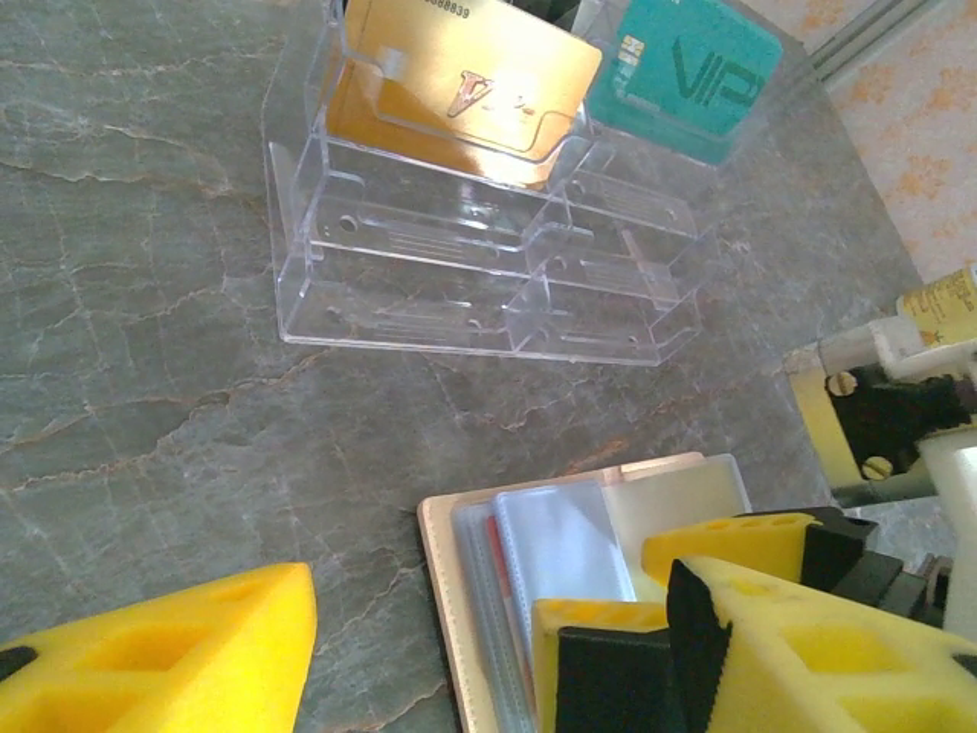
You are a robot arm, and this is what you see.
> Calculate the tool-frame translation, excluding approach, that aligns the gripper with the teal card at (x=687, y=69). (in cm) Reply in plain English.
Aligning the claw with the teal card at (x=687, y=69) in the gripper's frame takes 8.1 centimeters to the right and 7.6 centimeters up.
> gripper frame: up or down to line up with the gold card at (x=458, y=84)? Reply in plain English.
In the gripper's own frame, pointing straight at the gold card at (x=458, y=84) requires the gripper to move up.
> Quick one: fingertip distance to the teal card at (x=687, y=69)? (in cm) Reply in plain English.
The gap between the jaw tips and the teal card at (x=687, y=69) is about 23.6 centimeters.
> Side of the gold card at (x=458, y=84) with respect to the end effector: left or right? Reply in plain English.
For alignment with the gold card at (x=458, y=84), the direction of travel is left.
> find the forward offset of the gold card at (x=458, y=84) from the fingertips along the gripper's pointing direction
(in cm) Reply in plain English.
Measured along the approach axis, the fingertips are short of the gold card at (x=458, y=84) by 14.9 centimeters.
